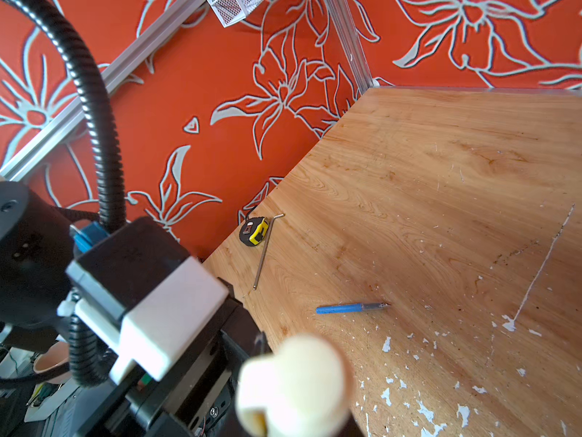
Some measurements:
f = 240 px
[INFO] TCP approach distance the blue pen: 22.0 cm
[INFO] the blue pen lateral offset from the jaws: 9.7 cm to the right
